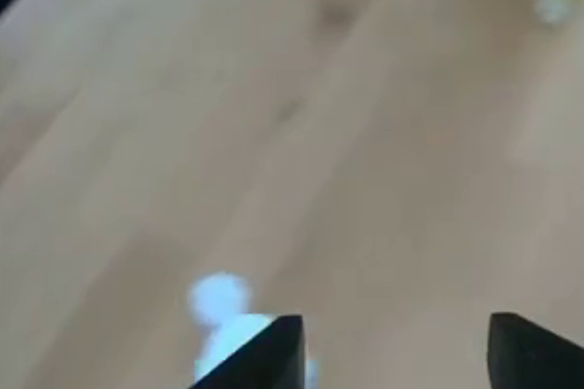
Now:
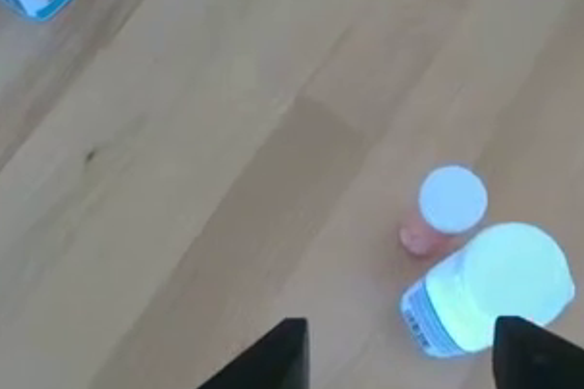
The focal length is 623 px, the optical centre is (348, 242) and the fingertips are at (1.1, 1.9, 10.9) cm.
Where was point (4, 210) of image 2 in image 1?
out of view
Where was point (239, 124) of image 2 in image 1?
[84, 259]
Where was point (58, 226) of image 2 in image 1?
out of view
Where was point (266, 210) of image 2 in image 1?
[103, 327]
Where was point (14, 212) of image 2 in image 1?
out of view
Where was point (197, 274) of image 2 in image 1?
[45, 383]
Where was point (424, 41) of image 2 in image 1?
[237, 177]
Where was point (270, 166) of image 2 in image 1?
[107, 291]
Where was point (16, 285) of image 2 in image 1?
out of view
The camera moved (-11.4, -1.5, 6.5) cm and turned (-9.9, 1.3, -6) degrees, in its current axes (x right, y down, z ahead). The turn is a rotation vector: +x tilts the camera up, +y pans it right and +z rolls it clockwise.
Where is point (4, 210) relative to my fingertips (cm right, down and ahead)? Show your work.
Match in image 1: out of view, so can't triangulate
Depth by eye ≈ 28.7 cm
Right of the camera ≈ -16.0 cm
Down from the camera ≈ -1.5 cm
Offset = (right, down, depth) - fingertips = (-16.0, -1.5, 28.7) - (1.1, 1.9, 10.9) = (-17.1, -3.4, 17.8) cm
Between the fingers? no
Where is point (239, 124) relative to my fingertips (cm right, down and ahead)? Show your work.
Match in image 1: (84, 259)
Lens distortion: small
With the camera's turn undone = (84, 259) rotated by (9.9, -1.3, 6) degrees = (69, 121)
Parallax in x = 69 - 239 = -170 px
Pixels from centre = 69 - 348 = -279 px
Depth = (focal length * move right - pixels from centre * move ahead) / parallax = (623 * (-11.4) - (-279) * 6.5) / (-170) = (-7102.2 - (-1813.5)) / (-170) = -5288.7 / (-170) = 31.1 cm
Right of the camera = (x - centre x) * depth / focal length = (239 - 348) * 31.1 / 623 = -5.4 cm
Down from the camera = (y - centre y) * depth / focal length = (124 - 242) * 31.1 / 623 = -5.9 cm
Offset = (right, down, depth) - fingertips = (-5.4, -5.9, 31.1) - (1.1, 1.9, 10.9) = (-6.5, -7.8, 20.2) cm
Between the fingers? no
